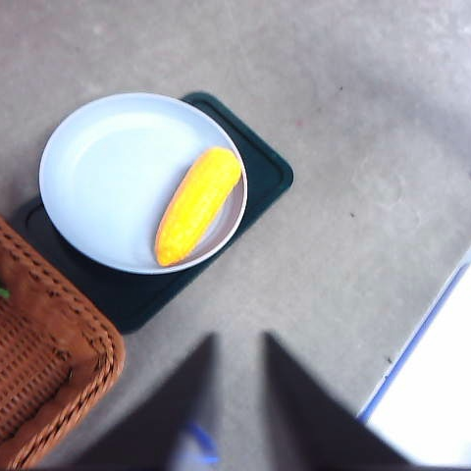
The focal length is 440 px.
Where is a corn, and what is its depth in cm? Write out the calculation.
Pixel: (214, 174)
Edge pixels: (158, 262), (229, 150)
Size in pixels = √((229 - 158)² + (262 - 150)²) = 133 px
True size ≈ 14.1 cm
Distance = focal length × true size / size in pixels = 440 × 14.1 / 133 = 46.6 cm
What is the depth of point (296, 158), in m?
0.540
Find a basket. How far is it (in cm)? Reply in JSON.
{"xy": [15, 368], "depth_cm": 36.9}
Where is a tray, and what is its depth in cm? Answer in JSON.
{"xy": [129, 298], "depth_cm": 42.1}
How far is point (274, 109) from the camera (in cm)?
56.3
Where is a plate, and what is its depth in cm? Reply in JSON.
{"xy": [116, 161], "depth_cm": 47.7}
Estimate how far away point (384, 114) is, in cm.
60.2
